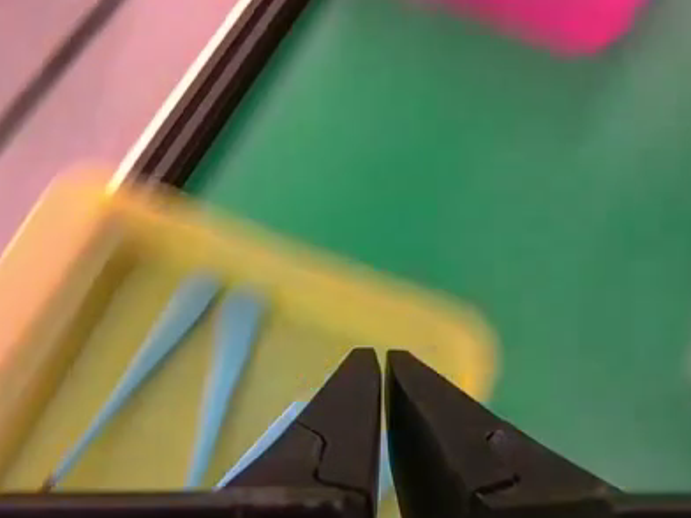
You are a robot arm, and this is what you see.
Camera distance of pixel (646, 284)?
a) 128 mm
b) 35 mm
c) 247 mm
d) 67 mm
c) 247 mm
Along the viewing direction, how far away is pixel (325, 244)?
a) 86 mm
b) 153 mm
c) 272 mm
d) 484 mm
c) 272 mm
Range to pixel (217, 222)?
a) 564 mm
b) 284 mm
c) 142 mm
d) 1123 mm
b) 284 mm
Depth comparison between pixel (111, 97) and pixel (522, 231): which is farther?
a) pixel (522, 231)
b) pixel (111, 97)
b) pixel (111, 97)
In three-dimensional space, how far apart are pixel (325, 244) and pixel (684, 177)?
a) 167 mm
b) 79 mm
a) 167 mm
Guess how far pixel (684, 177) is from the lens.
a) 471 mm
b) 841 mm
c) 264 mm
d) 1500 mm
c) 264 mm
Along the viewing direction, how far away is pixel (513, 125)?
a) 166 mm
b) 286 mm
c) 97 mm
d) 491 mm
b) 286 mm
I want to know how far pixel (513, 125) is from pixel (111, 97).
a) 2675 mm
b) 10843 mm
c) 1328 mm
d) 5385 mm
c) 1328 mm
